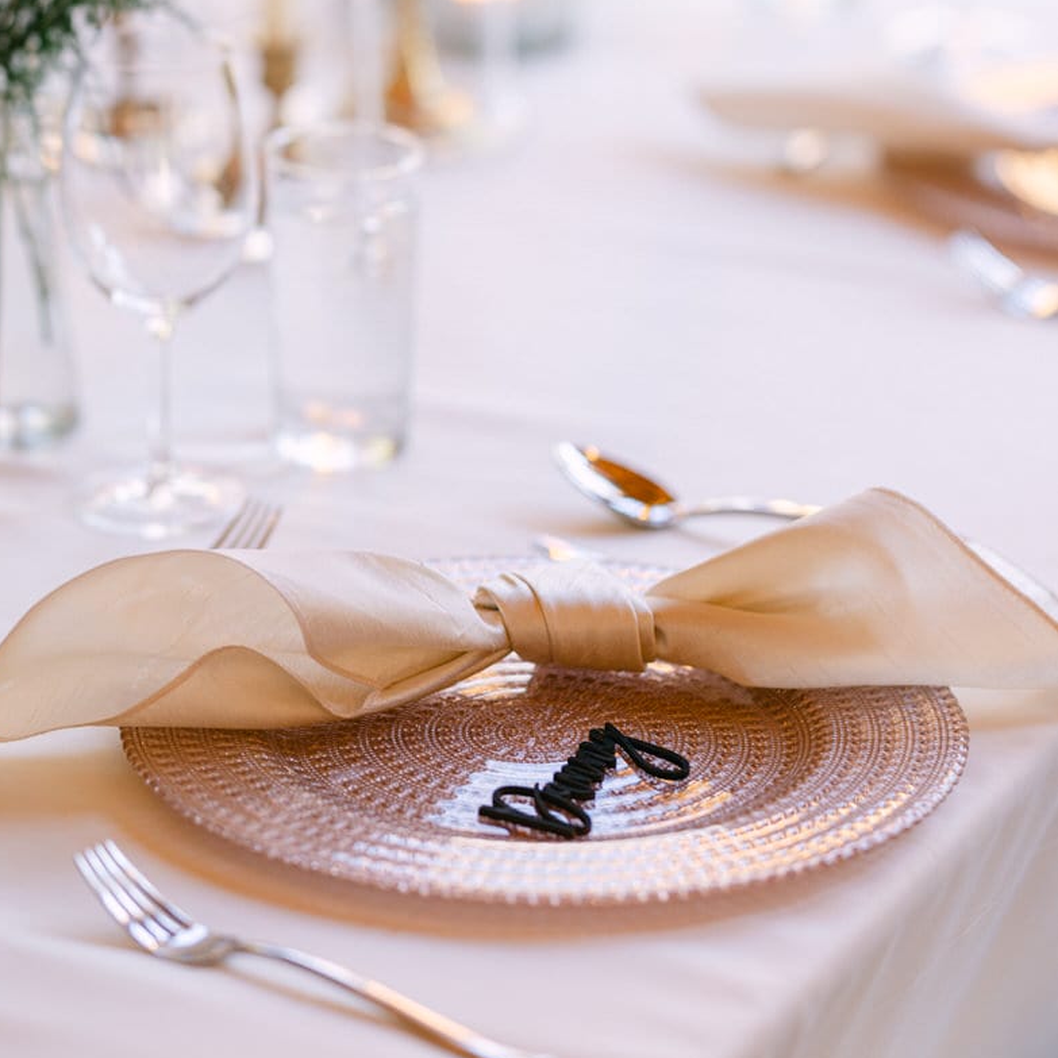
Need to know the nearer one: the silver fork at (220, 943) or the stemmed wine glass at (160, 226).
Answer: The silver fork is closest.
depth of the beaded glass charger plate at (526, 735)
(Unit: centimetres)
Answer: Roughly 126.1 centimetres from the viewpoint.
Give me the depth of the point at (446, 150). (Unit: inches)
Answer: 75.7 inches or so.
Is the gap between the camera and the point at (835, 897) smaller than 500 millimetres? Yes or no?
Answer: No.
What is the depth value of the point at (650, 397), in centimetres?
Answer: It's roughly 158.9 centimetres from the lens.
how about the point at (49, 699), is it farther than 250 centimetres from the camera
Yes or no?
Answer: No.
